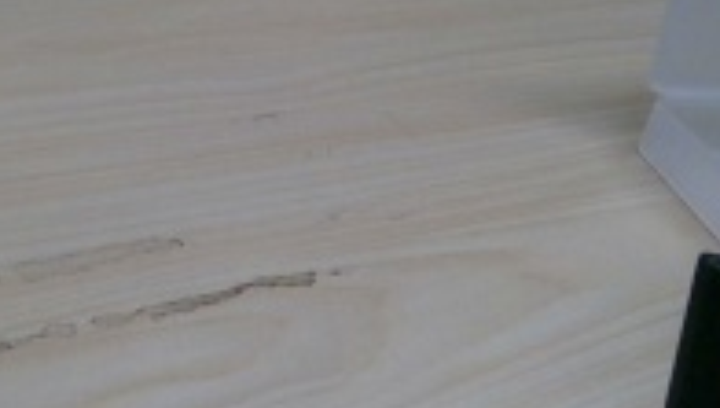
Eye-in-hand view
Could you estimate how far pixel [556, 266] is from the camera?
24.2 cm
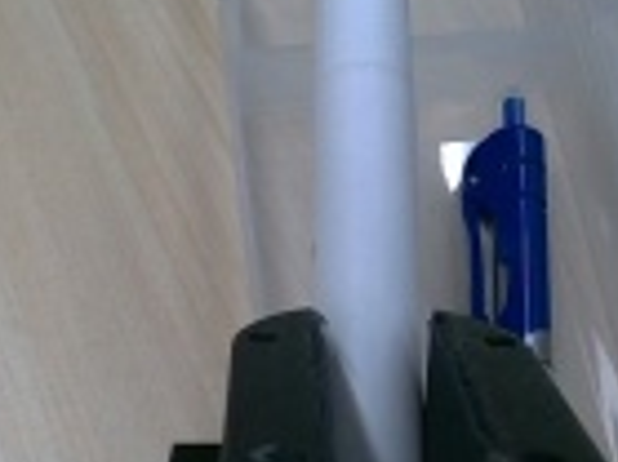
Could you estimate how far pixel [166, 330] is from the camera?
18.0 cm
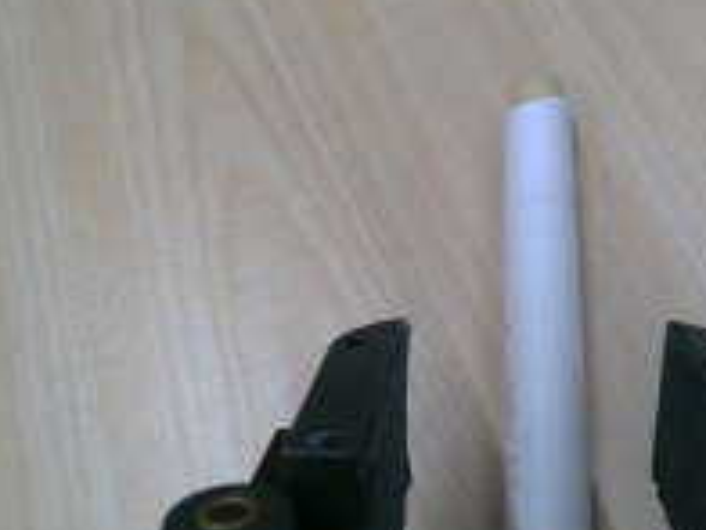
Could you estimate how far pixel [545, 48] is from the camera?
16.4 cm
